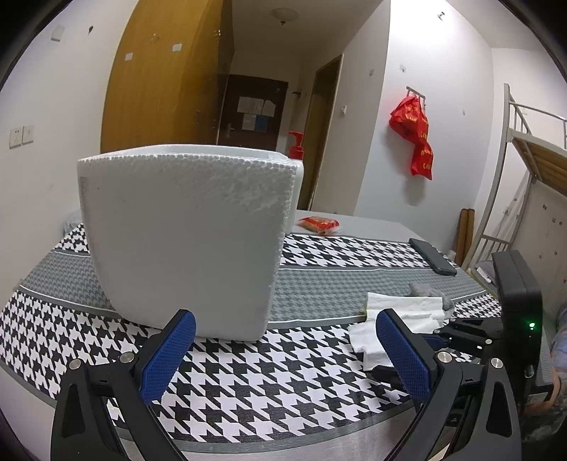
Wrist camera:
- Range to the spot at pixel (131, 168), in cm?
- 11.1cm
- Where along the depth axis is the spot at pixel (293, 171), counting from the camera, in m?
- 0.127m
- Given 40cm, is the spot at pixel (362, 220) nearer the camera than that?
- no
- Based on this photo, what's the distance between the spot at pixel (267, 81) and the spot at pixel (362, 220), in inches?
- 144.4in
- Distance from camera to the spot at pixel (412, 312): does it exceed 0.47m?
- no
